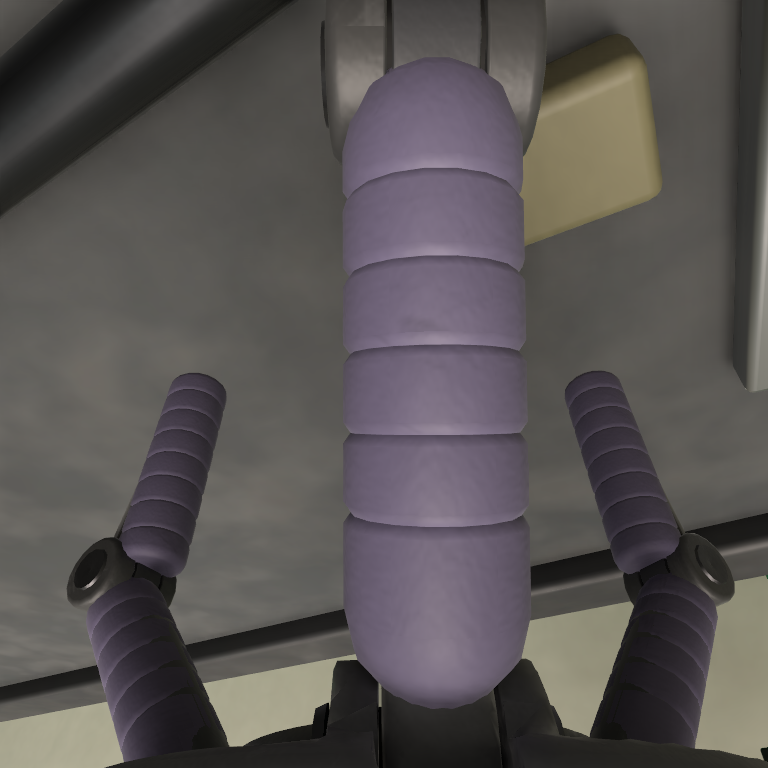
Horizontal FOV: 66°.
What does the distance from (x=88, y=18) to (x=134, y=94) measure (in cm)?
1.4

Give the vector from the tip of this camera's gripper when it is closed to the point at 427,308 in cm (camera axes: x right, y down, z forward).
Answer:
(0.0, 1.4, -9.1)

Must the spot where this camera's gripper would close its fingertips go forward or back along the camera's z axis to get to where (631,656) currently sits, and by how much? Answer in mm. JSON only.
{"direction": "back", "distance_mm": 31}

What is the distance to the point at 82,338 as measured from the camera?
0.656ft

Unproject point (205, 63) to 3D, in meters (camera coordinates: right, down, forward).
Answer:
(-0.036, -0.064, 0.120)

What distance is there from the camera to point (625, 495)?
123 mm

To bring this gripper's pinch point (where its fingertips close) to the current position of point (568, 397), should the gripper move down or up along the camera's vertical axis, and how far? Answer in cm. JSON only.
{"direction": "down", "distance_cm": 2.2}

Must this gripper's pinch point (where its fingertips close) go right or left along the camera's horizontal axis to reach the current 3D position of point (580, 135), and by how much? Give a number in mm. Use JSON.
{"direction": "right", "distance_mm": 39}

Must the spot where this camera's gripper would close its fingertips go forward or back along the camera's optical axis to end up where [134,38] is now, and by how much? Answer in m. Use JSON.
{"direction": "back", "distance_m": 0.019}

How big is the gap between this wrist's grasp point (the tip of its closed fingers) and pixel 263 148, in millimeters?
57

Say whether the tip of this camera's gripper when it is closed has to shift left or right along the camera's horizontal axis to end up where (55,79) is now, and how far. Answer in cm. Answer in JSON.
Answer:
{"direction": "left", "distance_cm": 6.8}

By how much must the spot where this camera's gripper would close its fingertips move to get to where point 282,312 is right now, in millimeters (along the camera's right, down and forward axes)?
(-36, -4, 61)

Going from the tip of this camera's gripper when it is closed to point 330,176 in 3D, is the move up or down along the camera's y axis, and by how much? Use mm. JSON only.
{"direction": "up", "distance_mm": 36}

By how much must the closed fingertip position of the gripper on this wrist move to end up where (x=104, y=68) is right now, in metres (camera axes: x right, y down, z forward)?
(-0.057, -0.042, -0.015)

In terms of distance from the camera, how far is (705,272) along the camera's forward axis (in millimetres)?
179

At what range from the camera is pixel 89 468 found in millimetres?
257

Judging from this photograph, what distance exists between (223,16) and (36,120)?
0.046 metres

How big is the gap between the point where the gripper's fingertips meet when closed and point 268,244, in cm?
6.0

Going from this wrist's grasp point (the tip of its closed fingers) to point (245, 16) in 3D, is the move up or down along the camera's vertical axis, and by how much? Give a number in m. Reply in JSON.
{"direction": "up", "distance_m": 0.049}
